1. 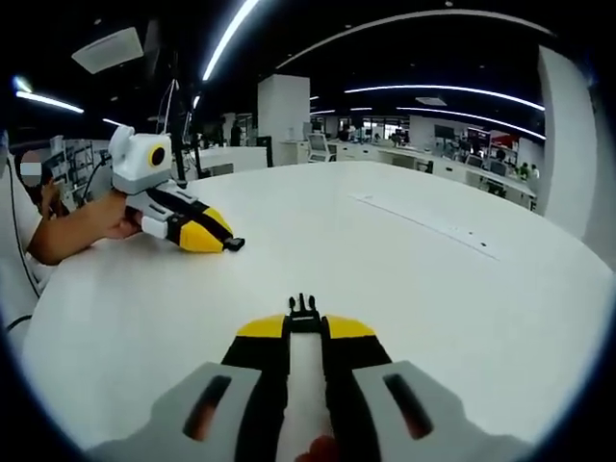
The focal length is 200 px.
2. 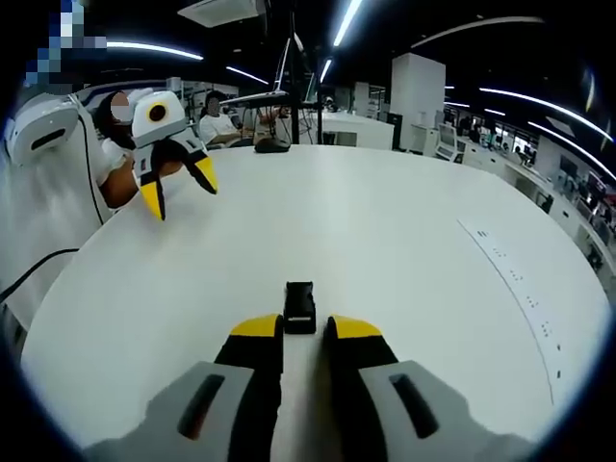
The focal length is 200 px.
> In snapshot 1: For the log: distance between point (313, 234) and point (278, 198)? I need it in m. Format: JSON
{"value_m": 0.157}
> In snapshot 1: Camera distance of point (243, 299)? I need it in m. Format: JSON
{"value_m": 0.152}
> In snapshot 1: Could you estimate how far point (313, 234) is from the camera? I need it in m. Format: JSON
{"value_m": 0.248}
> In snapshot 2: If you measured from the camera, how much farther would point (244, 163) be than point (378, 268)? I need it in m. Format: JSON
{"value_m": 0.265}
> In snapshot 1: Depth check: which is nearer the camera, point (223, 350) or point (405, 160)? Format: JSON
{"value": "point (223, 350)"}
